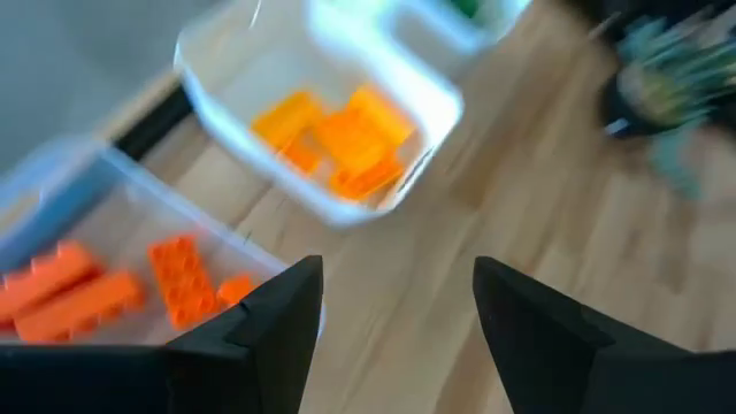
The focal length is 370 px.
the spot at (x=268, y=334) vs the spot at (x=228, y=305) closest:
The spot at (x=268, y=334)
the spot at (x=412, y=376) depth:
31.0 centimetres
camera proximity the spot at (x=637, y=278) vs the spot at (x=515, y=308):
The spot at (x=515, y=308)
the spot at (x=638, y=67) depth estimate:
42.0 centimetres
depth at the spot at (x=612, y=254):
41.4 centimetres
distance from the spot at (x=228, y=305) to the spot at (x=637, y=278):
42.8 centimetres
